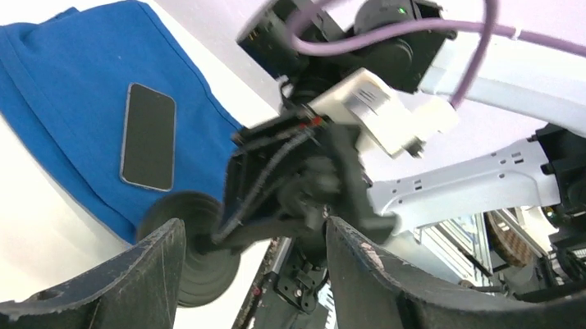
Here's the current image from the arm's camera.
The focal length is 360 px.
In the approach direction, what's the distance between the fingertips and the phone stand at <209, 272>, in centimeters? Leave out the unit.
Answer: 6.4
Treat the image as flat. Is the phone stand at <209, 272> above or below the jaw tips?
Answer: below
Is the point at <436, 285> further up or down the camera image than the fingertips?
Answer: down
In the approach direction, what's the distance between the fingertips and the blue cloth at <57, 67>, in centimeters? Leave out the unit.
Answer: 29.1
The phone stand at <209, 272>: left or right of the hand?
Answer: left
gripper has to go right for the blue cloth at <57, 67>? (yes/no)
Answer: no
